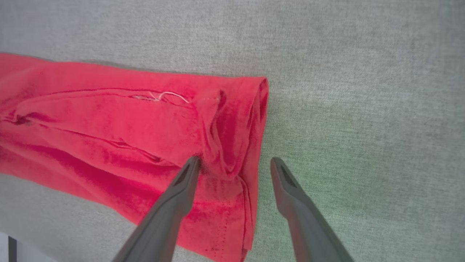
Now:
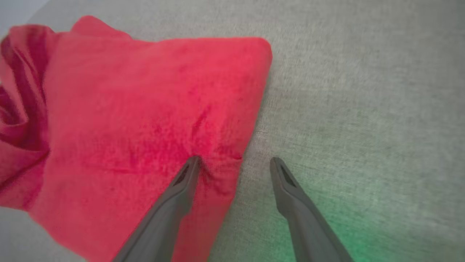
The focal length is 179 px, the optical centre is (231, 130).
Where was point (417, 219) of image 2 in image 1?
[282, 151]
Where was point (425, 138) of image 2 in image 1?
[290, 88]
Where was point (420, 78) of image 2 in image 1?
[292, 32]
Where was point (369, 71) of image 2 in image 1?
[250, 32]
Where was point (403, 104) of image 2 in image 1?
[275, 61]
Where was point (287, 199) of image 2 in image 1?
on the gripper
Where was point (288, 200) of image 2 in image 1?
on the gripper
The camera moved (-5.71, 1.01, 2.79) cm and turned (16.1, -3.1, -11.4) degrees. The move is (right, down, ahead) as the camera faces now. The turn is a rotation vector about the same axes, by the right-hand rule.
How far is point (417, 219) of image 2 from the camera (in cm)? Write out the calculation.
Match in image 1: (282, 151)
Lens distortion: too large to triangulate
Estimated depth ≈ 8.2 cm
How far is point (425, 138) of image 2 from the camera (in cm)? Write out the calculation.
Match in image 1: (290, 88)
Lens distortion: too large to triangulate
Estimated depth ≈ 9.2 cm
